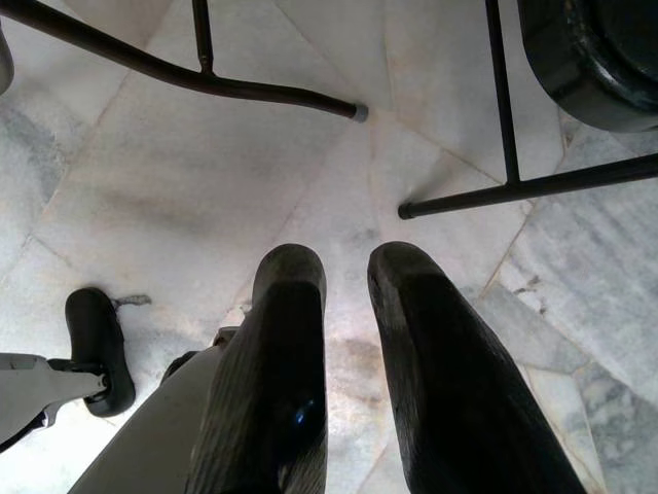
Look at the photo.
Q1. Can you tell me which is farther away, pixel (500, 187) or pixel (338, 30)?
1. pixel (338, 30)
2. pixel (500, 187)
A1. 1

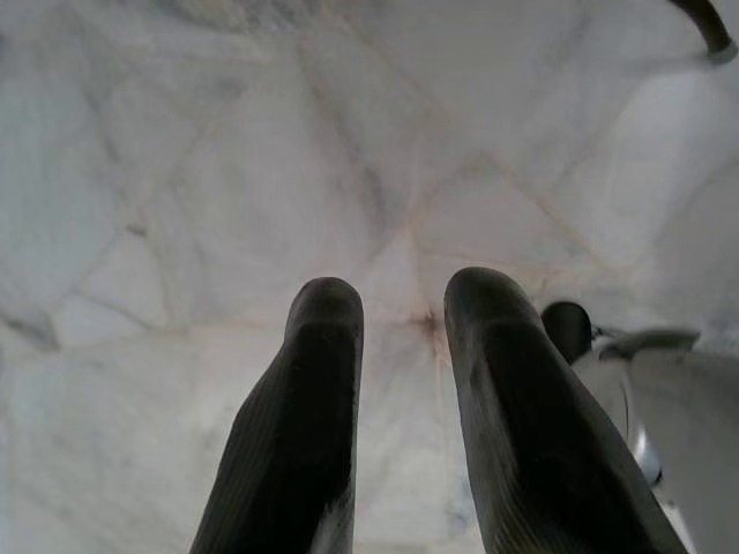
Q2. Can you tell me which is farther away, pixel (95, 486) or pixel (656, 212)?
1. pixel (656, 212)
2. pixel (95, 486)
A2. 2

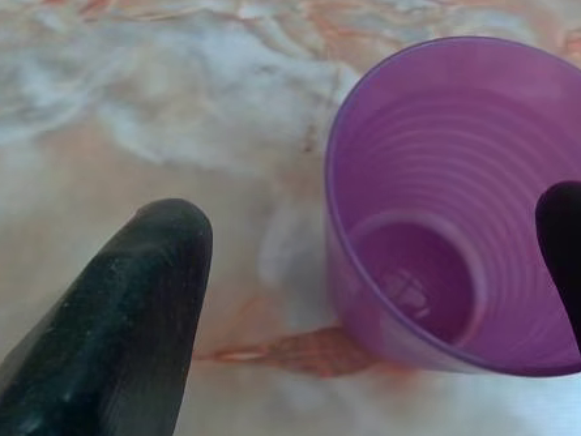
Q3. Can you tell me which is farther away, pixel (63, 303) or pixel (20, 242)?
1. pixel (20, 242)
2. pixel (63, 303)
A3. 1

